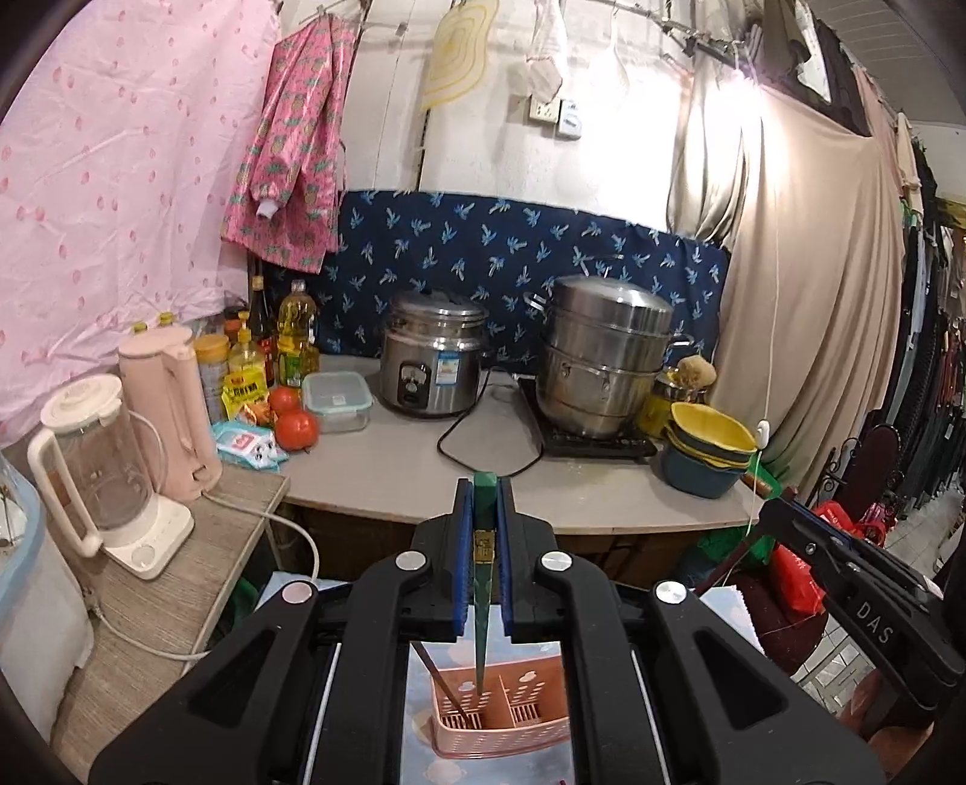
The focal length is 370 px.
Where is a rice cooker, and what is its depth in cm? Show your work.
Position in the image: (436, 356)
Edge pixels: (382, 349), (480, 363)
Apparent size = √((480 − 382)² + (363 − 349)²) = 99 px
Actual size ≈ 22.4 cm
Distance = focal length × actual size ÷ apparent size = 370 × 22.4 ÷ 99 = 83.7 cm
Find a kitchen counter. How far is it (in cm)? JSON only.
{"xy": [422, 477], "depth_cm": 65.8}
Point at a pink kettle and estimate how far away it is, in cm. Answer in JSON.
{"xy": [175, 406], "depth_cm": 37.3}
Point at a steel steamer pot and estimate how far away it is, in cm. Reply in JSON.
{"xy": [604, 356], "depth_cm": 70.3}
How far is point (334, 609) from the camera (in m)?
0.064
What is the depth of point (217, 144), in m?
0.564
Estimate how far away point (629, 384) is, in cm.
73.1
